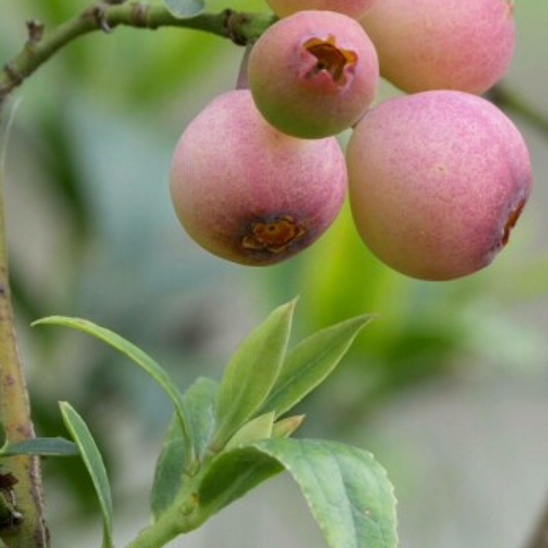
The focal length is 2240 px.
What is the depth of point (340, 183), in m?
0.163
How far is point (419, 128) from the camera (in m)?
0.161
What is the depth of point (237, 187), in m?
0.160
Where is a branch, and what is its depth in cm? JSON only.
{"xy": [109, 21], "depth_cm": 17.5}
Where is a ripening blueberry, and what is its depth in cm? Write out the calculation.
Location: (436, 182)
Endpoints: (430, 278), (442, 90)
Size in the image = √((442 - 430)² + (278 - 90)²) = 188 px
Real size ≈ 1.4 cm
Depth = focal length × real size / size in the image = 2240 × 1.4 / 188 = 16.7 cm
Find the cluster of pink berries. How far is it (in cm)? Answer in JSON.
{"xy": [329, 89], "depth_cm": 15.3}
